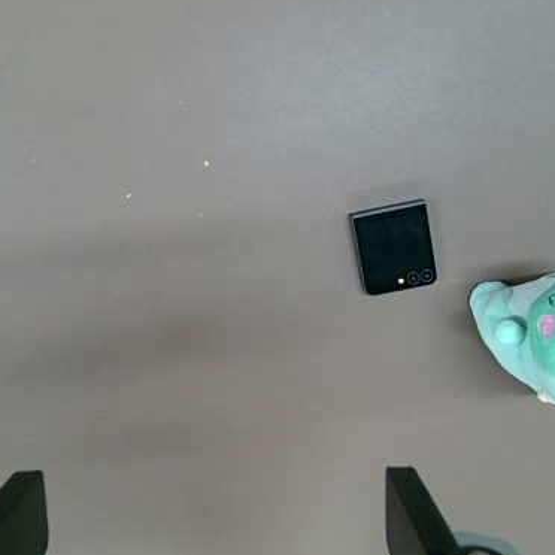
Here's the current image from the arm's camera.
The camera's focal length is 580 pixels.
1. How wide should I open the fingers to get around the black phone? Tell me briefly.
A gripper closing on the black phone needs an opening of about 7.1 cm.
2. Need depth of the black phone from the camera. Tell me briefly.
Along the camera's viewing axis, the black phone is 55.3 cm out.
